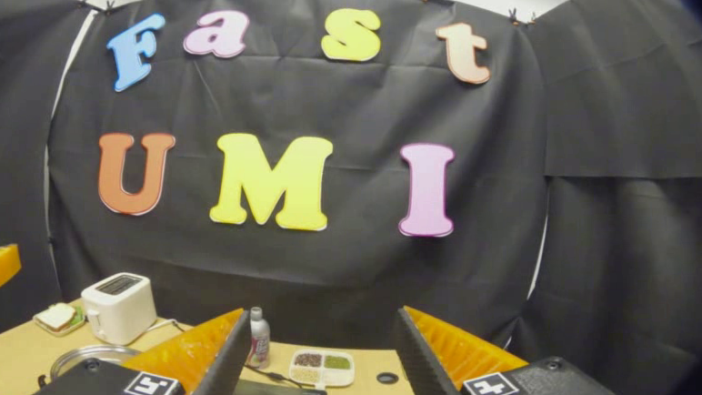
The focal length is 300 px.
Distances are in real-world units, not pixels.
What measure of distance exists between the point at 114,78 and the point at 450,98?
4.134ft

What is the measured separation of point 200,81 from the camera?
0.81m

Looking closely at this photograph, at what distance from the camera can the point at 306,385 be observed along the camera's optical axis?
1.709ft

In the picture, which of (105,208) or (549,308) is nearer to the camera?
(549,308)

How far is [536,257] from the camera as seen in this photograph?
0.79m

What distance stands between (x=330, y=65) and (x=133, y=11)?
41.64 inches

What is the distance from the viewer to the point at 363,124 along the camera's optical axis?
84.7 centimetres

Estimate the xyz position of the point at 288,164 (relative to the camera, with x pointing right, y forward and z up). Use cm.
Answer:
(-17.7, 82.1, 10.9)

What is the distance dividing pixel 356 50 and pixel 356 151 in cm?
41.2

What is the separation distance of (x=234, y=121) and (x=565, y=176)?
1030mm

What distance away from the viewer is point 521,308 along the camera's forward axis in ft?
2.58

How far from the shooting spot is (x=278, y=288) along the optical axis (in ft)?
2.60

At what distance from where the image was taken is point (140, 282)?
62.8cm

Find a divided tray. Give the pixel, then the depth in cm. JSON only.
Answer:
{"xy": [322, 367], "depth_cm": 60.2}

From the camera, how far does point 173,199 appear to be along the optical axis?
0.78 metres

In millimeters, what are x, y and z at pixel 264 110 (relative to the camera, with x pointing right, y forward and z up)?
(-260, 832, 304)

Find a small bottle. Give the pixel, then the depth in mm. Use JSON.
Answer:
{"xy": [259, 337], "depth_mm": 560}

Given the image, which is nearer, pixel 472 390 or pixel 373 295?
pixel 472 390

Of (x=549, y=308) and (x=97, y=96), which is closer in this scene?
(x=549, y=308)
